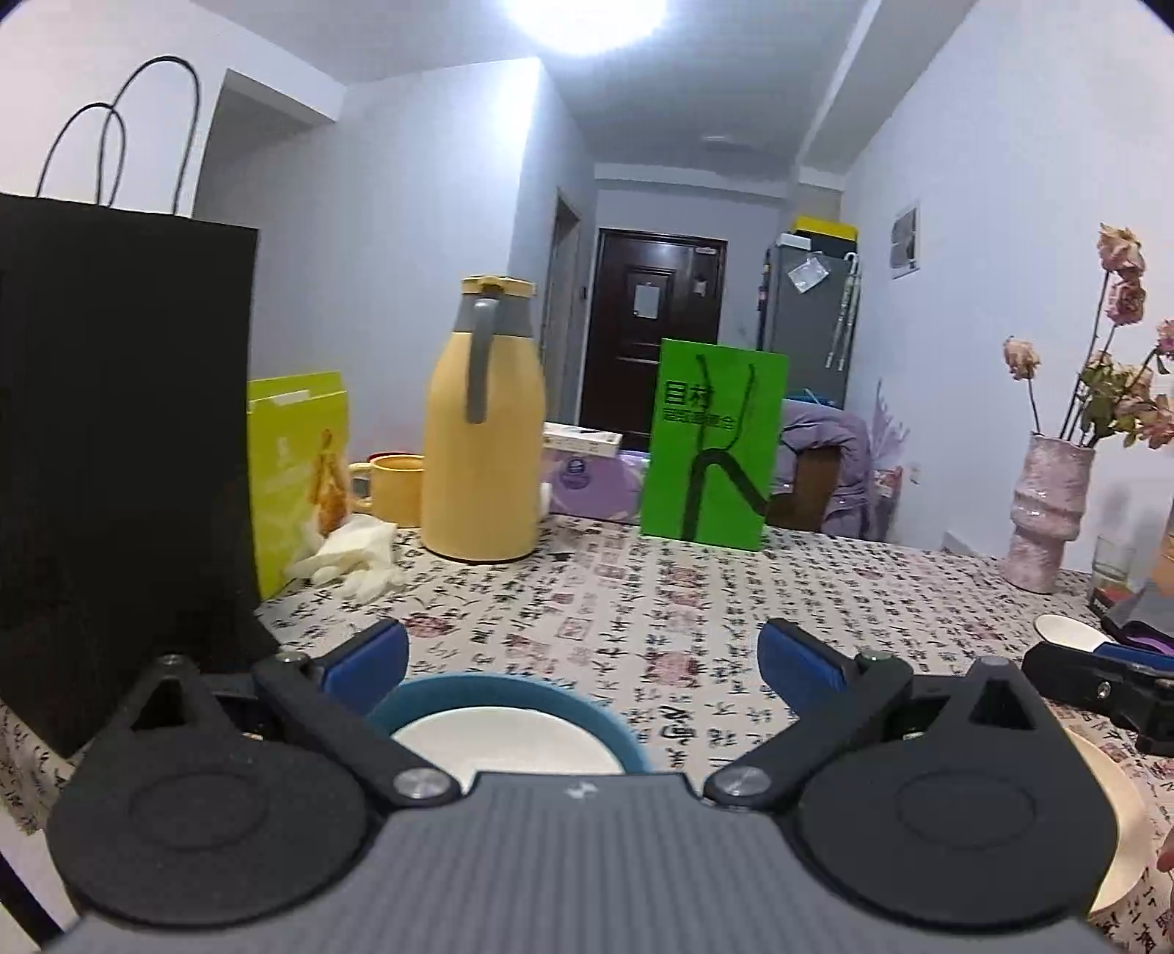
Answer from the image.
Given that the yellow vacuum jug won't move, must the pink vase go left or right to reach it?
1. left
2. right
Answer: 1.
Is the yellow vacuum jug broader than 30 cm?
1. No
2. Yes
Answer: 1.
